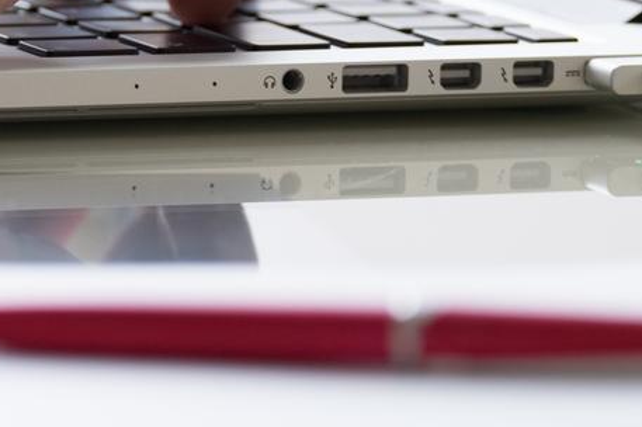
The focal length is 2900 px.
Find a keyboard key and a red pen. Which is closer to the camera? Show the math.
Keyboard key: pixel (360, 34), depth ≈ 55.3 cm
Red pen: pixel (349, 333), depth ≈ 37.7 cm
Compare the depths: 37.7 < 55.3
Closer to the camera: red pen
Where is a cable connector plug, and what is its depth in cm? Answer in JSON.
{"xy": [632, 73], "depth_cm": 54.6}
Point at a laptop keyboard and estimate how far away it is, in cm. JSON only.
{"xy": [254, 21], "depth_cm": 57.7}
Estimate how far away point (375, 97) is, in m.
0.538
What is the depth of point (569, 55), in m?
0.548
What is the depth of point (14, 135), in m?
0.521
